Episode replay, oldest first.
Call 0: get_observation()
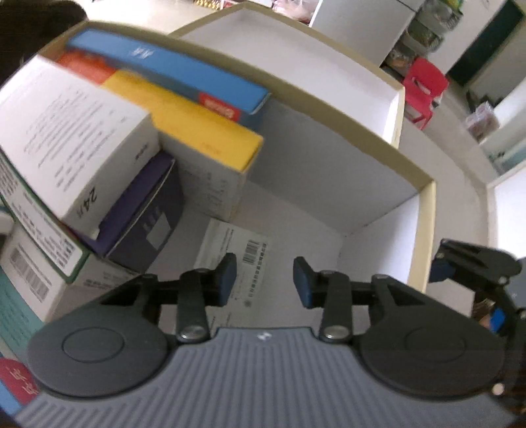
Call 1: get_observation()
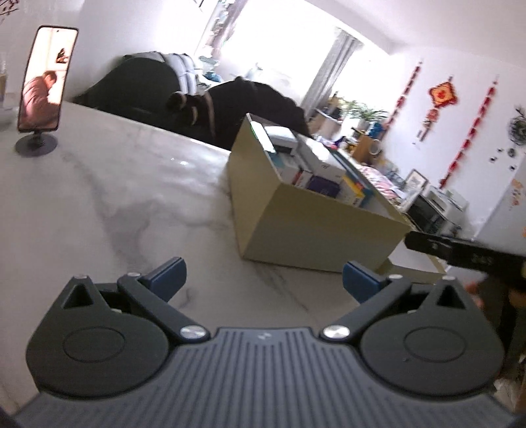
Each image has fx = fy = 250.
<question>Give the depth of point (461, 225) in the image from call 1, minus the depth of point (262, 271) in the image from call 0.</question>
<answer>1611 mm</answer>
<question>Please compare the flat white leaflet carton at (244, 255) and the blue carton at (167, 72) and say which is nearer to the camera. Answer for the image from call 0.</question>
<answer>the blue carton</answer>
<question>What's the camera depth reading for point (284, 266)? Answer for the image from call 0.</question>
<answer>220 mm</answer>
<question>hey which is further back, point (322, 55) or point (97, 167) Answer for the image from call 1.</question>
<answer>point (322, 55)</answer>
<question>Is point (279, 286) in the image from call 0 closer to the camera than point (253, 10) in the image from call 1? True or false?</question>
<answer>true</answer>
